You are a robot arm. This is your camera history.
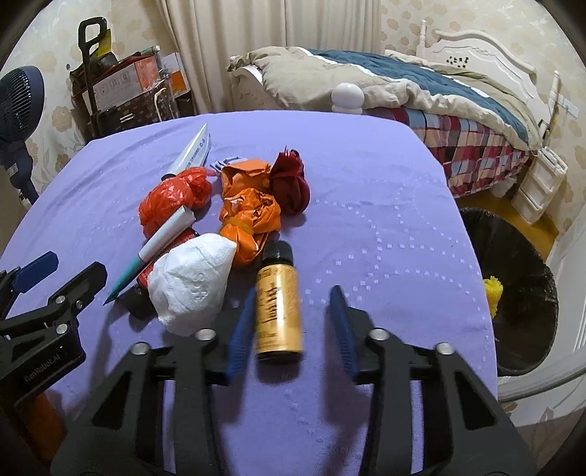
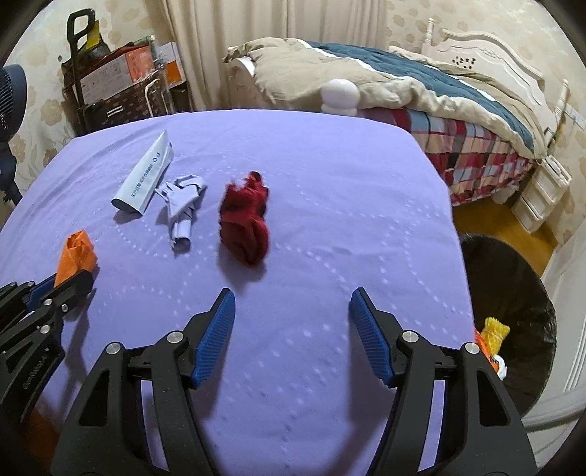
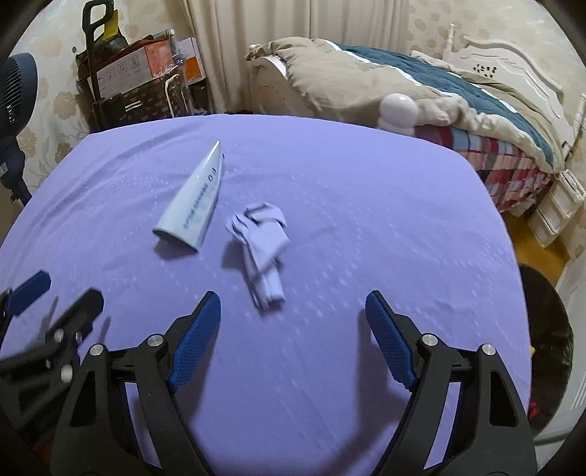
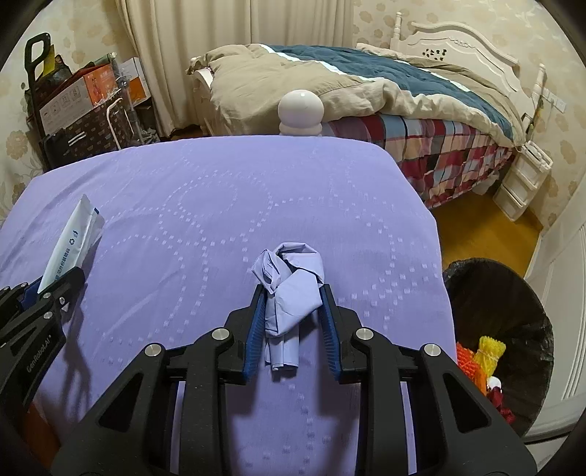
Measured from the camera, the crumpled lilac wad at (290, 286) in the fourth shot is 4.2 in away.
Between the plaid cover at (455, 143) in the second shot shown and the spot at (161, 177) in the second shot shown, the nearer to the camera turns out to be the spot at (161, 177) in the second shot shown.
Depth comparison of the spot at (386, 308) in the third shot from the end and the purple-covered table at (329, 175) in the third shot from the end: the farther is the purple-covered table at (329, 175) in the third shot from the end.
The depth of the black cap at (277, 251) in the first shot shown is 4.9 in.
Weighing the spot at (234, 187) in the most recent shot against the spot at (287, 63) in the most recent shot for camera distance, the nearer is the spot at (234, 187) in the most recent shot.
